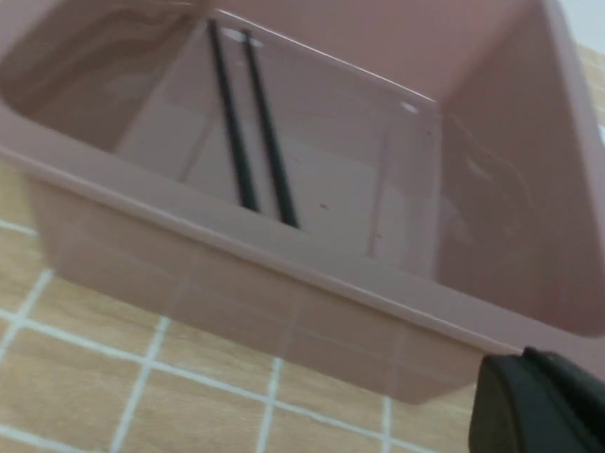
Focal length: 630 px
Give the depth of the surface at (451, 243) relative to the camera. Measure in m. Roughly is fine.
It's 0.33 meters away.

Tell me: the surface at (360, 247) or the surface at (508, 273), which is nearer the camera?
That's the surface at (508, 273).

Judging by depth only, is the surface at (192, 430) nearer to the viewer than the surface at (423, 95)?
Yes.

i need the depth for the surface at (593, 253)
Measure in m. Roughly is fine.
Around 0.23 meters.

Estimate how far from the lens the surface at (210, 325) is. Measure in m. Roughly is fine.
Around 0.24 meters.

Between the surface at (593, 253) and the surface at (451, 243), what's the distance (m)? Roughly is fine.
approx 0.10 meters

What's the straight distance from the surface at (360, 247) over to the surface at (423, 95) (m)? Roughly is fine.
About 0.16 meters, straight-line.

